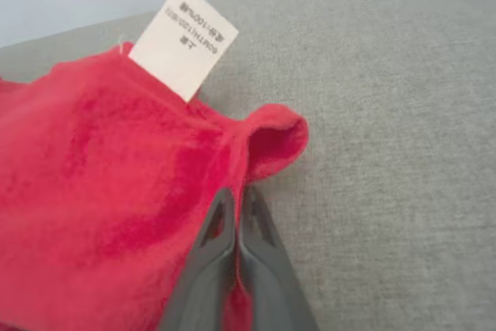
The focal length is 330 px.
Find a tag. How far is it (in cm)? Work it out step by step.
Position in the image: (187, 36)
Edges: (157, 78), (211, 7)
Span in the image = sqrt((211 - 157)^2 + (78 - 7)^2) = 89 px
Physical span ≈ 3.5 cm
Distance = focal length * physical span / span in the image = 330 * 3.5 / 89 = 13.0 cm
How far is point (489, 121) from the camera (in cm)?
11.8
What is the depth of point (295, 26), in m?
0.20
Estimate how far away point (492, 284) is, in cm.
8.6
